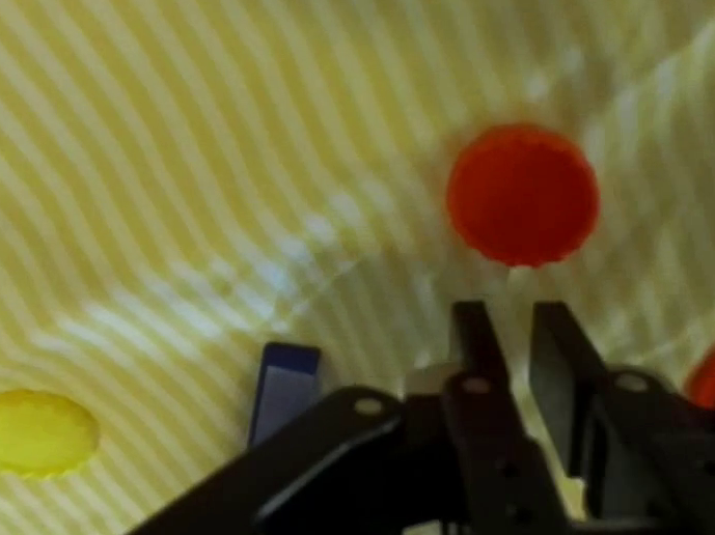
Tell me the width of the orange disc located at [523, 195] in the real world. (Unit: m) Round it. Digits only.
0.03
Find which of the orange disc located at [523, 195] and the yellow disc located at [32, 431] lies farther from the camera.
yellow disc
